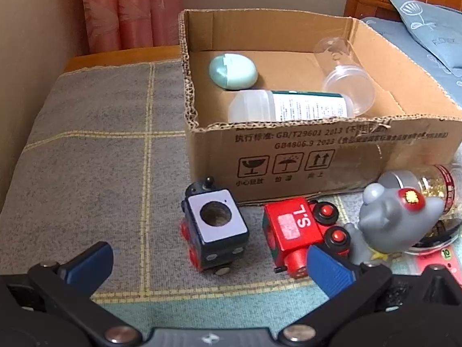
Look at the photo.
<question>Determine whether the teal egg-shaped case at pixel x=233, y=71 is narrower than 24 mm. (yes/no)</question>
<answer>no</answer>
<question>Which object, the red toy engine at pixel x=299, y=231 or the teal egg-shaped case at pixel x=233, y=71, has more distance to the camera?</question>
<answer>the teal egg-shaped case</answer>
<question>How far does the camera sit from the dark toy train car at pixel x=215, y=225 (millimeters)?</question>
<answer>It's about 169 mm away.</answer>
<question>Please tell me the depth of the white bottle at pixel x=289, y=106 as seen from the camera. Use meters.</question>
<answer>I'd estimate 0.192 m.</answer>
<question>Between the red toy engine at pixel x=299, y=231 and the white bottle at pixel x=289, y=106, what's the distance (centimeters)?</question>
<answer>It's about 8.2 cm.</answer>
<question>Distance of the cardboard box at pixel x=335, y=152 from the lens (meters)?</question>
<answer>Roughly 0.198 m from the viewpoint.</answer>
